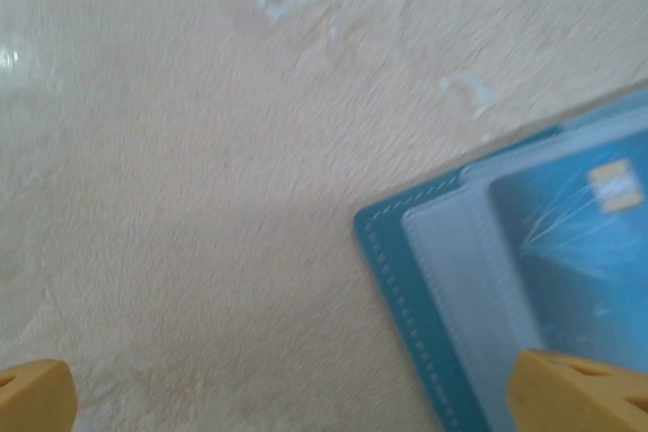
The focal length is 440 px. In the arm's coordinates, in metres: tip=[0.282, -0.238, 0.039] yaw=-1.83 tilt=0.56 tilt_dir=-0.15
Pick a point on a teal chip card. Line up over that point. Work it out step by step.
Teal chip card: at (575, 262)
Going straight down, the gripper lands at: (292, 349)
Error right in the picture ~ 0.067 m
Error up in the picture ~ 0.024 m
Picture right, in the arm's axes = (cos(yaw), sin(yaw)) = (cos(-1.83), sin(-1.83)) = (-0.256, -0.967)
Picture up, in the arm's axes = (-sin(yaw), cos(yaw)) = (0.967, -0.256)
Move = error right * picture right + error up * picture up = 0.067 * (-0.256, -0.967) + 0.024 * (0.967, -0.256) = (0.006, -0.071) m
Target = tip + move = (0.282, -0.238) + (0.006, -0.071) = (0.288, -0.309) m
Distance to move = sqrt(0.006**2 + (-0.071)**2) = 0.071 m
Lined up before the move (within 0.02 m)? 0.071 >= 0.02, so no
